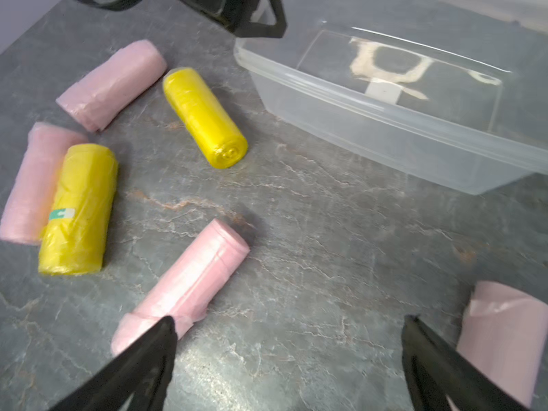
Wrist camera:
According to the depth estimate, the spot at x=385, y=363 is 20.8 centimeters from the camera.
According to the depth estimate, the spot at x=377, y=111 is 18.2 centimeters from the camera.
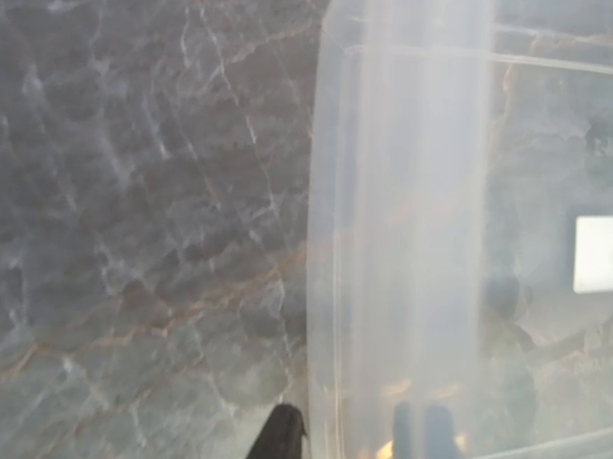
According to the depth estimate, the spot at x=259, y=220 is 13.1 centimeters from the camera.
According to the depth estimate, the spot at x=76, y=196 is 11.9 centimeters from the camera.
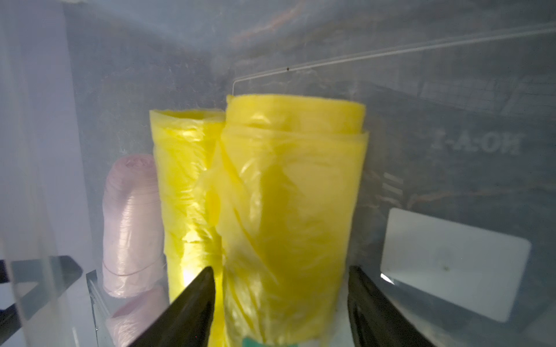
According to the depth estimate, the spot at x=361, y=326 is 8.5 centimeters from the camera.
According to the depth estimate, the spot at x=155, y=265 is 20.6 centimeters from the camera.
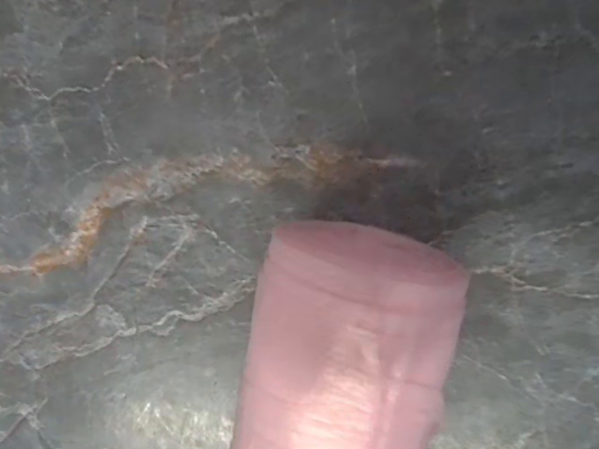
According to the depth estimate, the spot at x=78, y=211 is 17.8 centimeters from the camera.
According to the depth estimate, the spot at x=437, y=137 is 16.1 centimeters from the camera.
